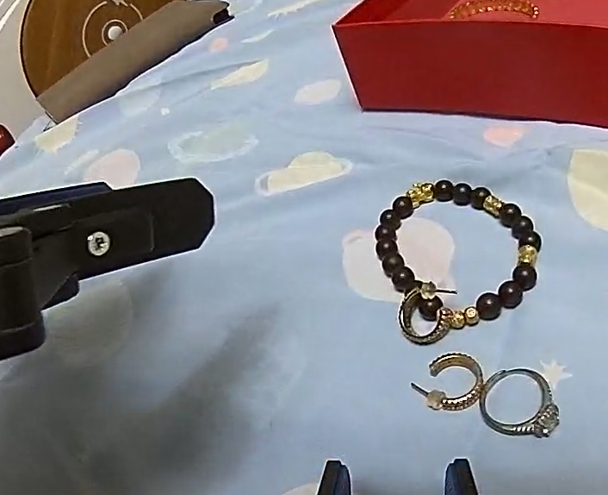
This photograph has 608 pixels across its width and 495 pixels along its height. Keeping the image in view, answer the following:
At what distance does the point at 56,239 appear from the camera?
0.099 m

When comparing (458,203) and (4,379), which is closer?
(458,203)

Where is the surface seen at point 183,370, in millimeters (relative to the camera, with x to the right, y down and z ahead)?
(-45, 44, 190)

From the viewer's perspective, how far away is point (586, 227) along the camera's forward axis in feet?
0.539

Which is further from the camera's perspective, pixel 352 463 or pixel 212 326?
pixel 212 326

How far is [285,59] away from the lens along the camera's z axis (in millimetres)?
360

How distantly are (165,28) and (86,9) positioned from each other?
672 millimetres

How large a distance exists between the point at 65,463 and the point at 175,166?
18.0 centimetres

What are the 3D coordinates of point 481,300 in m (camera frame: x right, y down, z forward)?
(0.055, 0.016, 0.157)

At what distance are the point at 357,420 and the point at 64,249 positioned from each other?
9.5cm

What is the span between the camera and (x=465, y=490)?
0.096 meters

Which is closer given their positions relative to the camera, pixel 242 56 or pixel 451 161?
pixel 451 161

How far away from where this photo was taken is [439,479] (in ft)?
0.415

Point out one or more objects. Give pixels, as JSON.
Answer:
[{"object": "silver ring", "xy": [519, 410]}, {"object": "gold hoop earring", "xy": [420, 316]}, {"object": "dark beaded bracelet", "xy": [386, 247]}]

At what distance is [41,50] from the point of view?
0.975 m

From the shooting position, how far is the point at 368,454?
0.140 meters

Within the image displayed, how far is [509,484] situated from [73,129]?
44.1cm

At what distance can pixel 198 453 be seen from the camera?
0.161 metres
